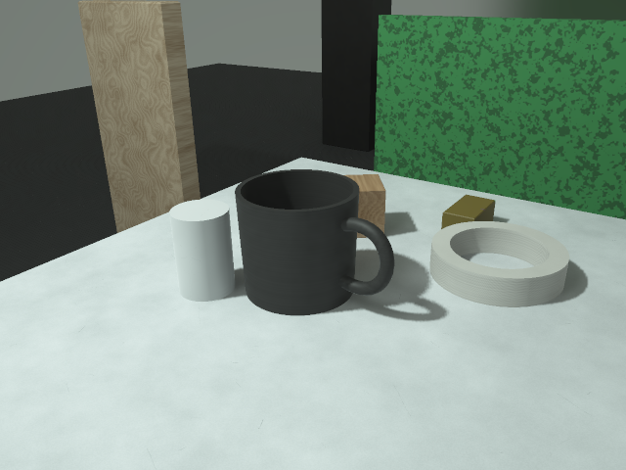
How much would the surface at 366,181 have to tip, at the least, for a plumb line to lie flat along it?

90 degrees

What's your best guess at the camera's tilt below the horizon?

24 degrees

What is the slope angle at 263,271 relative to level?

88 degrees

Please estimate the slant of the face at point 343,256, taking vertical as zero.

2 degrees

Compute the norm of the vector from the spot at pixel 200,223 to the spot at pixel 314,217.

0.085 m

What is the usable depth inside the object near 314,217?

0.074 m

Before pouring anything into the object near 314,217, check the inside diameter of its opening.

0.083 m

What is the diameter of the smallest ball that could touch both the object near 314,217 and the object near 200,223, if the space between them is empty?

0.007 m

